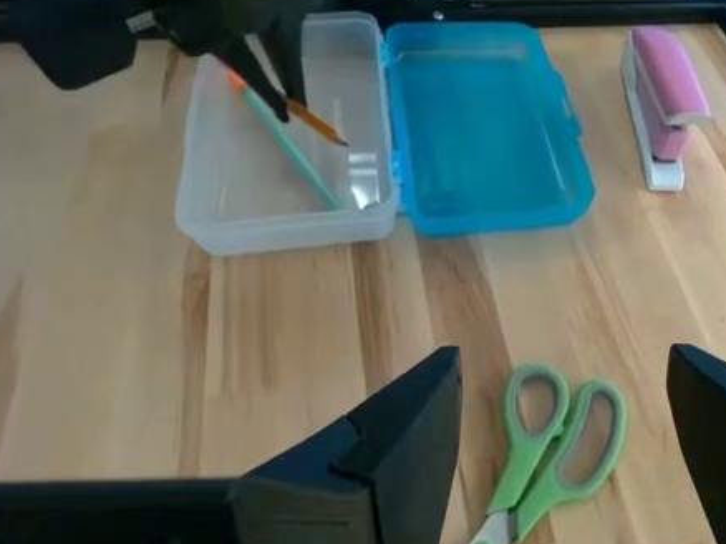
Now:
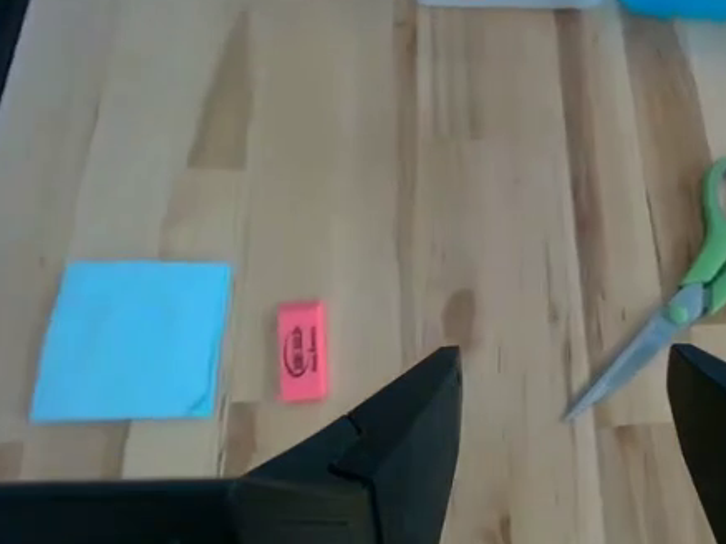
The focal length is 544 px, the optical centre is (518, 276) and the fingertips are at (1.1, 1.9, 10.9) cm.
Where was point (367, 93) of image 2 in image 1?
[149, 356]
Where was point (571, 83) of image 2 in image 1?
[368, 312]
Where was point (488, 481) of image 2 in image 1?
out of view
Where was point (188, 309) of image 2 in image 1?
out of view
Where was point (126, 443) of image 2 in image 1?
out of view
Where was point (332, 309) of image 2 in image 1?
out of view
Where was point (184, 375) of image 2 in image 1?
out of view
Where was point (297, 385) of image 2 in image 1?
out of view
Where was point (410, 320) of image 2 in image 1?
out of view
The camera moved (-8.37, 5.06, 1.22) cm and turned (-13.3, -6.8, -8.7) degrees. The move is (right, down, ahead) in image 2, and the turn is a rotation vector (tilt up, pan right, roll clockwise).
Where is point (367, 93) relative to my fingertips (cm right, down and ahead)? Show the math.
Match in image 1: (149, 356)
Lens distortion: small
Corrected for the turn = (149, 356) rotated by (13.3, 6.8, 8.7) degrees = (237, 180)
Parallax in x = 237 − 367 = -130 px
Pixels from centre = 237 − 518 = -281 px
Depth = (focal length × move right − pixels from centre × move ahead) / parallax = (544 × (-8.37) − (-281) × 1.22) / (-130) = (-4553.28 − (-342.82)) / (-130) = -4210.46 / (-130) = 32.4 cm
Right of the camera = (x − centre x) × depth / focal length = (367 − 518) × 32.4 / 544 = -9.0 cm
Down from the camera = (y − centre y) × depth / focal length = (93 − 276) × 32.4 / 544 = -10.9 cm
From the fingertips = (right, down, depth) − fingertips = (-9.0, -10.9, 32.4) − (1.1, 1.9, 10.9) = (-10.1, -12.8, 21.5) cm
Is that point where the fingertips would close? no
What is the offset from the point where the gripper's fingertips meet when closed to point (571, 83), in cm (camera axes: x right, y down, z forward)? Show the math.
Match in image 1: (368, 312)
Lens distortion: small
Corrected for the turn = (368, 312) rotated by (13.3, 6.8, 8.7) degrees = (440, 168)
Parallax in x = 440 − 571 = -131 px
Pixels from centre = 440 − 518 = -78 px
Depth = (focal length × move right − pixels from centre × move ahead) / parallax = (544 × (-8.37) − (-78) × 1.22) / (-131) = (-4553.28 − (-95.16)) / (-131) = -4458.12 / (-131) = 34.0 cm
Right of the camera = (x − centre x) × depth / focal length = (571 − 518) × 34.0 / 544 = 3.3 cm
Down from the camera = (y − centre y) × depth / focal length = (83 − 276) × 34.0 / 544 = -12.1 cm
From the fingertips = (right, down, depth) − fingertips = (3.3, -12.1, 34.0) − (1.1, 1.9, 10.9) = (2.2, -14.0, 23.1) cm
Is that point where the fingertips would close? no
